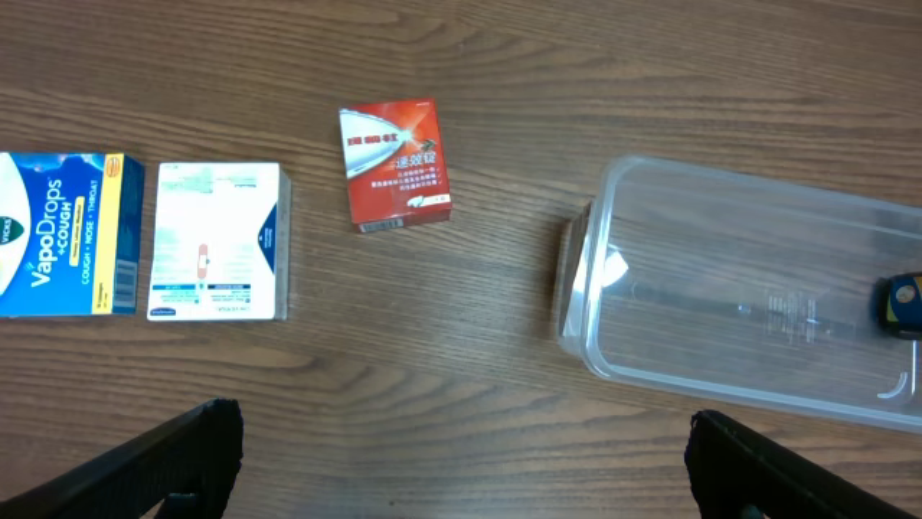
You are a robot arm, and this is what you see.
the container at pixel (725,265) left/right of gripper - Right.
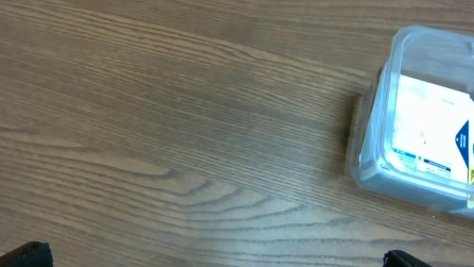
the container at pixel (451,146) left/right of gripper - Right.
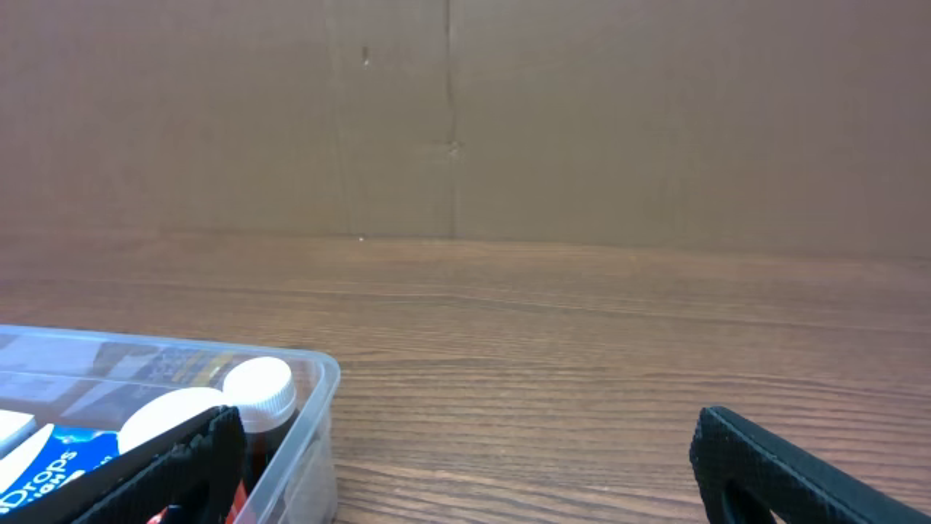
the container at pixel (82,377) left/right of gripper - Left.
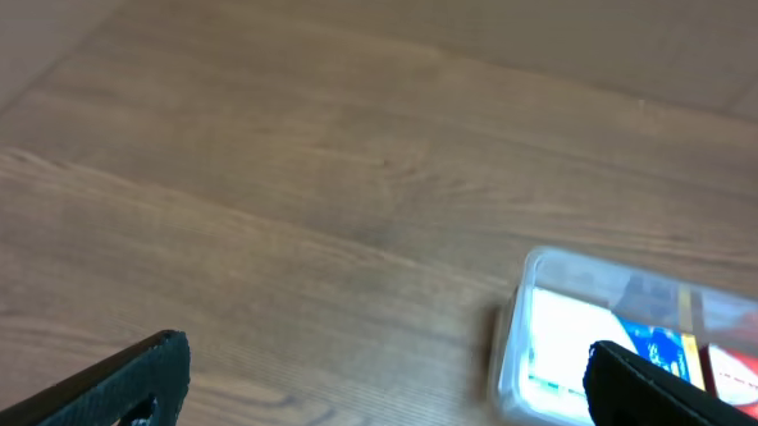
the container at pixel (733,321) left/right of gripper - Right.
